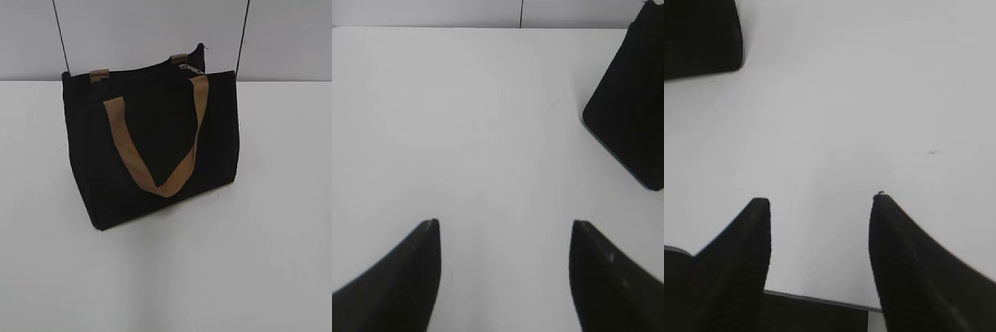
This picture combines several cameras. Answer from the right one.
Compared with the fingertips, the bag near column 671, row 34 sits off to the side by 16 cm to the left.
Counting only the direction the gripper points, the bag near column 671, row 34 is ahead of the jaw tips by 29 cm.
